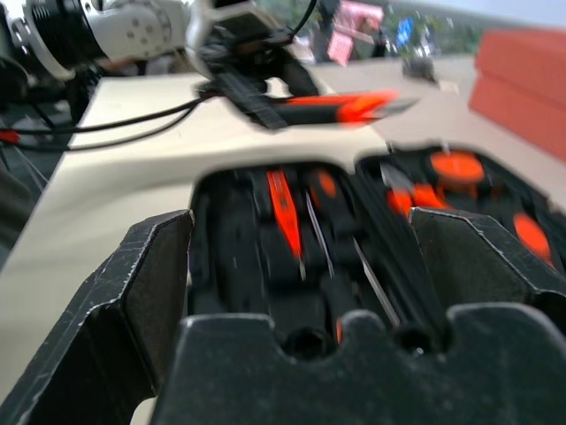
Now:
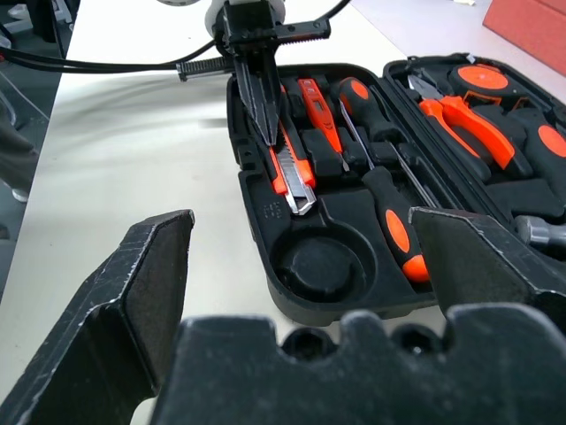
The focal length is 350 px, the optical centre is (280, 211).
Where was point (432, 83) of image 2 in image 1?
[404, 172]
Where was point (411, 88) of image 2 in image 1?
[383, 178]
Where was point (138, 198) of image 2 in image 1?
hidden
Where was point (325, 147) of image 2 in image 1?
[282, 248]
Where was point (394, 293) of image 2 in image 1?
out of view
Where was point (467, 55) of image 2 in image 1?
[440, 143]
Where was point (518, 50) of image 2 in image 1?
[503, 131]
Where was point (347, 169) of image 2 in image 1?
[304, 272]
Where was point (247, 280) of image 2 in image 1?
hidden
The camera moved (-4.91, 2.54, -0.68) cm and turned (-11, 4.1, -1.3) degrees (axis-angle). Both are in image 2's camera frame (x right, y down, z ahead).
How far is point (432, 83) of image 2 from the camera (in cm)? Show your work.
Same point in image 1: (404, 172)
Lens distortion: small
Without the rotation = (404, 172) rotated by (11, -4.1, 1.3) degrees = (382, 106)
Parallax in x = 382 - 432 = -50 px
Pixels from centre = 382 - 280 = 102 px
Depth = (focal length · move right - pixels from centre · move ahead) / parallax = (350 · (-4.91) - 102 · (-0.68)) / (-50) = (-1718.5 - (-69.36)) / (-50) = -1649.14 / (-50) = 33.0 cm
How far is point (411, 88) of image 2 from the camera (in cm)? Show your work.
Same point in image 1: (383, 178)
Lens distortion: small
Without the rotation = (383, 178) rotated by (11, -4.1, 1.3) degrees = (361, 112)
Parallax in x = 361 - 411 = -50 px
Pixels from centre = 361 - 280 = 81 px
Depth = (focal length · move right - pixels from centre · move ahead) / parallax = (350 · (-4.91) - 81 · (-0.68)) / (-50) = (-1718.5 - (-55.08)) / (-50) = -1663.42 / (-50) = 33.3 cm
